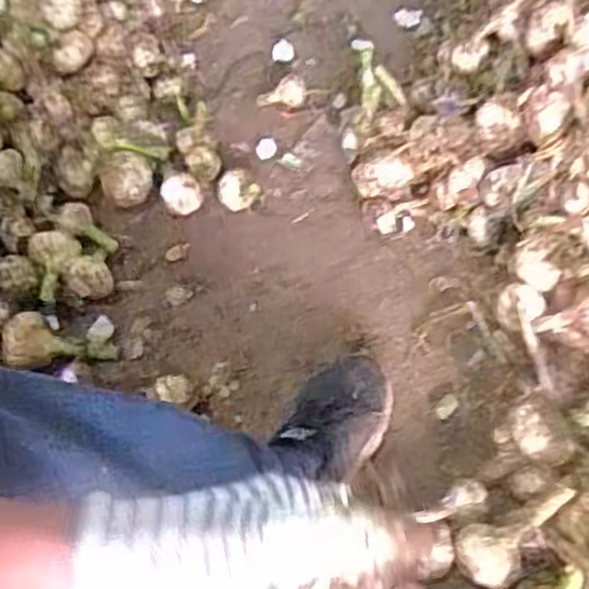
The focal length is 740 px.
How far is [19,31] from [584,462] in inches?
32.09

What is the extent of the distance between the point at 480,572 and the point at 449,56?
0.620 meters

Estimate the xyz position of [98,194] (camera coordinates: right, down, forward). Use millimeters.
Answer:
(-242, -121, 964)

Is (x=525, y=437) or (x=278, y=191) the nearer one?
(x=525, y=437)

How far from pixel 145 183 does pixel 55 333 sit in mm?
225

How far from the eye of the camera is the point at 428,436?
0.781 m

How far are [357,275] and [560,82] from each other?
316 mm

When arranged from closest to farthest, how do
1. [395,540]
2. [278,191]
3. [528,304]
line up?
[395,540]
[528,304]
[278,191]

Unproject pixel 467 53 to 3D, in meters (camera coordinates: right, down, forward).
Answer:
(0.210, -0.286, 0.897)

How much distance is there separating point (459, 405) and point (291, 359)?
7.79 inches

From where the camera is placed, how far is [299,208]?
3.195 feet

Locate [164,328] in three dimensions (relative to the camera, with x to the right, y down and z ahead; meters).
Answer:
(-0.151, 0.043, 0.886)

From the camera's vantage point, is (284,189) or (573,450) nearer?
(573,450)

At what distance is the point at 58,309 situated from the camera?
885 mm

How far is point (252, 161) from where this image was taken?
101.4 centimetres

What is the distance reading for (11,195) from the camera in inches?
37.19

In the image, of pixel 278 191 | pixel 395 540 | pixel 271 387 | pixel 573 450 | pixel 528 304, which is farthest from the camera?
pixel 278 191

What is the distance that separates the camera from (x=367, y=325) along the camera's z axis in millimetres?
859

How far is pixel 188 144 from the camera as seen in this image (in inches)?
38.54

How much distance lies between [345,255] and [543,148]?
270 millimetres

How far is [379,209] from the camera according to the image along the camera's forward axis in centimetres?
91.7

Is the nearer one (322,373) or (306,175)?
(322,373)

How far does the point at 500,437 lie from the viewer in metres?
0.695
